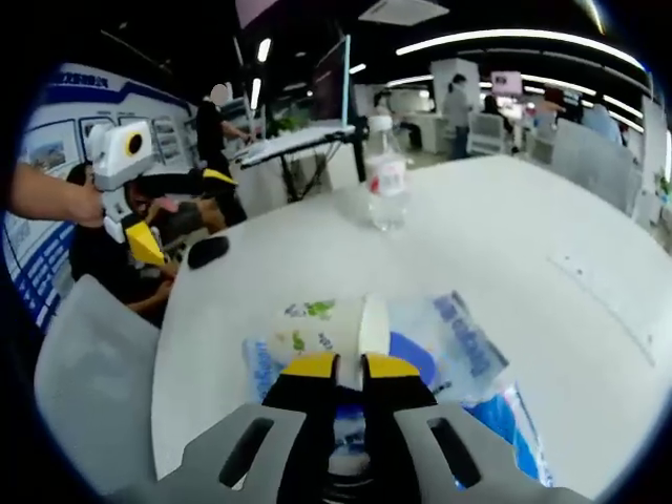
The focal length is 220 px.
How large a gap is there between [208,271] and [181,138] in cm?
420.8

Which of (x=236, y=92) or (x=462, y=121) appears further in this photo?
(x=236, y=92)

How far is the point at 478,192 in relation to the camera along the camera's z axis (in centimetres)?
42.5

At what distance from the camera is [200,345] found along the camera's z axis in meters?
0.216

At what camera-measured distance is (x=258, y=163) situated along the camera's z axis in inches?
16.86

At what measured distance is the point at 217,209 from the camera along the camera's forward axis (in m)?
1.512

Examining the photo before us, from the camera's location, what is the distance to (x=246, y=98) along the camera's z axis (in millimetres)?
3212

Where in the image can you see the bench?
[587,210]

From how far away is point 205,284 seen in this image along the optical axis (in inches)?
12.39

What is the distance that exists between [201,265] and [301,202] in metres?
0.273

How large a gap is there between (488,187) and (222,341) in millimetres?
607

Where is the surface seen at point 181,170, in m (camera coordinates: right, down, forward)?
(-0.205, -0.106, 0.205)

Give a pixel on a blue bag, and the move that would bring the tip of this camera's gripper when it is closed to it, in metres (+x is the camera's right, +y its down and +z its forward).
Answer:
(463, 347), offset (0.090, 0.023, 0.033)

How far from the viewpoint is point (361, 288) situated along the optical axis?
10.25 inches

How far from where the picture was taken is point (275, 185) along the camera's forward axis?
1.647 meters

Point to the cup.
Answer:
(326, 324)

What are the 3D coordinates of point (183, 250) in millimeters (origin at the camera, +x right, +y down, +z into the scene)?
(-1333, -44, 1467)

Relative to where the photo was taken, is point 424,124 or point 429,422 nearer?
point 429,422

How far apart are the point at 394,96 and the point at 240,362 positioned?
5.556m
